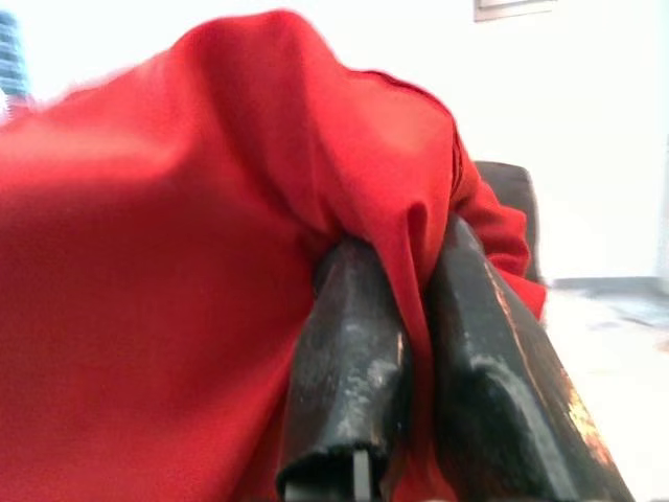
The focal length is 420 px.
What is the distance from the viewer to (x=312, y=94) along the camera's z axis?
0.246ft

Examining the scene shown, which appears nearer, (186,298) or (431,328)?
(431,328)

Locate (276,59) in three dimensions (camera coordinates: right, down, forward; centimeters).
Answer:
(-1.1, -3.4, 7.9)

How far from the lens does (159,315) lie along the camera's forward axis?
8.7 centimetres

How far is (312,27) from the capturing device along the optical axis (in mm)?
77

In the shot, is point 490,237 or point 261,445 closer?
point 261,445

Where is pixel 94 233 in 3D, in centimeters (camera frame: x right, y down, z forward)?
(-4.7, -0.2, 8.2)

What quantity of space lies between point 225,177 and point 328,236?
2.4cm

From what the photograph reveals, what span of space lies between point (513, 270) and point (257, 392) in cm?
7.5

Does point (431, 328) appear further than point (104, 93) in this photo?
No

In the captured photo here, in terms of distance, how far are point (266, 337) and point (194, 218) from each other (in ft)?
0.09

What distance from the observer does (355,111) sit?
0.07 metres

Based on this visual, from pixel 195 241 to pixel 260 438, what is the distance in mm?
41

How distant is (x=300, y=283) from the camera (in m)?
0.09

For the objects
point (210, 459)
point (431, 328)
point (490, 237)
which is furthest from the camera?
point (490, 237)

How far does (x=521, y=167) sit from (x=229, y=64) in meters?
0.84

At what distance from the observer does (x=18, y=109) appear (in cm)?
10.4

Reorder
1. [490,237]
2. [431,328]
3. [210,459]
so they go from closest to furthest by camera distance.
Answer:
1. [431,328]
2. [210,459]
3. [490,237]

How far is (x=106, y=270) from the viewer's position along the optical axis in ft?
0.28

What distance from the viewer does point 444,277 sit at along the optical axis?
0.06 meters

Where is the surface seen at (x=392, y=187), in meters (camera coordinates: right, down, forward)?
(0.008, -0.008, 0.062)

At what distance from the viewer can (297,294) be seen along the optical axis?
0.09 m
